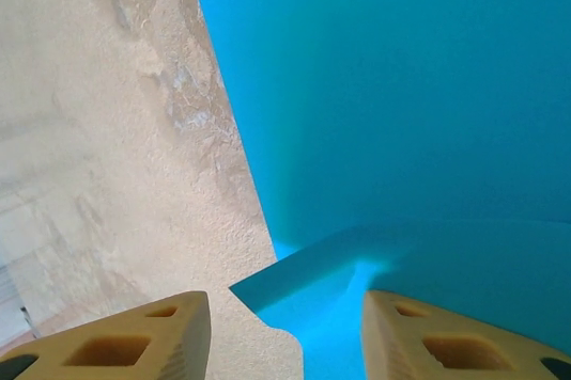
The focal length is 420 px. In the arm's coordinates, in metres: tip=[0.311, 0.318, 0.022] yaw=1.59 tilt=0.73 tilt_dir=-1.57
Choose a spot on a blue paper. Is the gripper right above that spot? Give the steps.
Blue paper: at (315, 276)
Where the gripper would land: (289, 309)
Offset right in the picture ≈ 0.005 m
Offset up in the picture ≈ 0.012 m
Picture right, in the arm's axes = (cos(yaw), sin(yaw)) = (cos(1.59), sin(1.59)) = (-0.019, 1.000)
Picture up, in the arm's axes = (-sin(yaw), cos(yaw)) = (-1.000, -0.019)
Move = offset right · picture right + offset up · picture up = 0.005 · (-0.019, 1.000) + 0.012 · (-1.000, -0.019) = (-0.012, 0.005) m
Goal = tip + move = (0.311, 0.318) + (-0.012, 0.005) = (0.299, 0.323) m
Length of the move = √((-0.012)² + 0.005²) = 0.013 m
Lined up (within 0.02 m)? 0.013 < 0.02, so yes
